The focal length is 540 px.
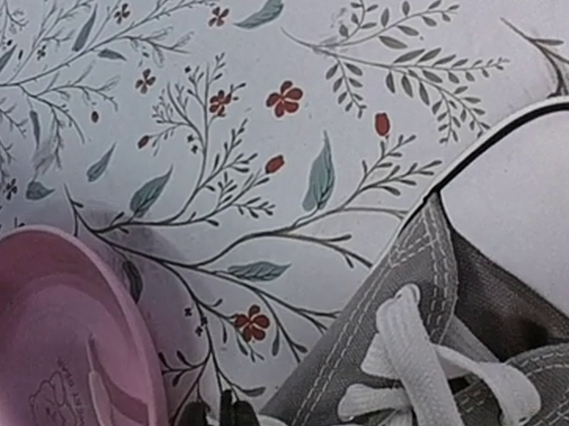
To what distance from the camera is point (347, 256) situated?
7.85 inches

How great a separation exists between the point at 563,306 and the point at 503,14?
11.7cm

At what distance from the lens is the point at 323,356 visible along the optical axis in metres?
0.151

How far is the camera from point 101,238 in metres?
0.269

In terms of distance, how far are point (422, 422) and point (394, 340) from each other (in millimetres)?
21

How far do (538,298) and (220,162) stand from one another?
0.156 meters

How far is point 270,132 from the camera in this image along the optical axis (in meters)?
0.228

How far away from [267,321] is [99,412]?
9.9 centimetres

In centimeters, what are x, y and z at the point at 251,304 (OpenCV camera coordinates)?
(-1.3, 3.7, 21.6)

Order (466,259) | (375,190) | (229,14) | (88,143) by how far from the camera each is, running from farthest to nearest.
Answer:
1. (88,143)
2. (229,14)
3. (375,190)
4. (466,259)

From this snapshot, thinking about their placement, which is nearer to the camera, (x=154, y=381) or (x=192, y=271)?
(x=154, y=381)

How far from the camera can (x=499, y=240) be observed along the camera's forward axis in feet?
0.425

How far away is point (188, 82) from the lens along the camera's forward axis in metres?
0.260

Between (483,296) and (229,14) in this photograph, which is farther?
(229,14)

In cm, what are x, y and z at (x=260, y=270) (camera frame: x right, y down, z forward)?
(-0.9, 2.3, 21.7)

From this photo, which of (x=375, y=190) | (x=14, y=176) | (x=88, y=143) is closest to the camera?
(x=375, y=190)

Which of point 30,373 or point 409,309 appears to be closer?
point 409,309

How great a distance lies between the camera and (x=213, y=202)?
0.776 feet

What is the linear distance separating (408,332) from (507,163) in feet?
0.171

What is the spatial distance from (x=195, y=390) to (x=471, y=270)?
137mm

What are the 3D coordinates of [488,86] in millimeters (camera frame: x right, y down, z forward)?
(75, -44, 182)

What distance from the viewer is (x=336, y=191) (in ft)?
0.679

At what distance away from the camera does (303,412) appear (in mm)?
148
